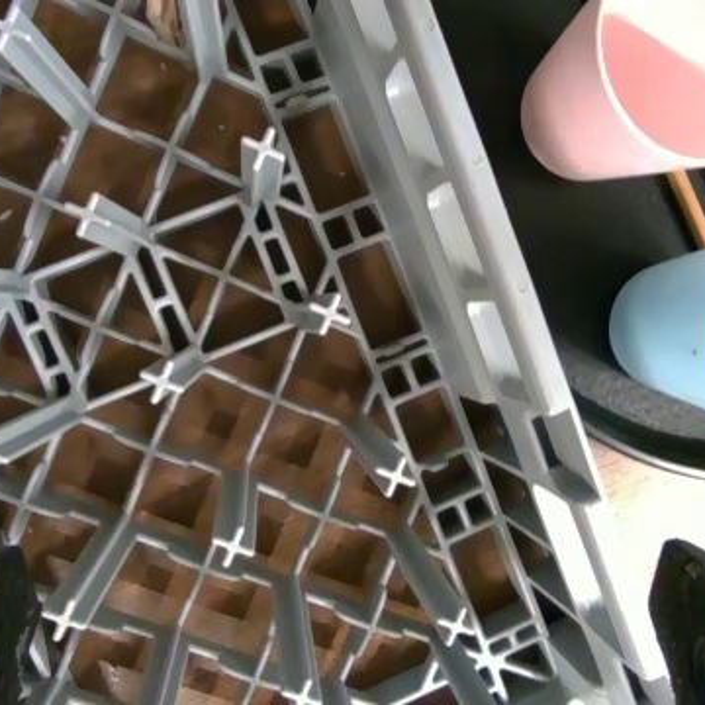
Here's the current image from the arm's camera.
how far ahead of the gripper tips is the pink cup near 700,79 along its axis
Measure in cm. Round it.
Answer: ~18cm
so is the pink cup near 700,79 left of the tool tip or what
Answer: No
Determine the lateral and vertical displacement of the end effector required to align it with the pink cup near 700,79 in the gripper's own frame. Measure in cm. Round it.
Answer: Right 13cm and up 6cm
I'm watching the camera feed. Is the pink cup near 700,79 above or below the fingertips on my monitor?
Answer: Above
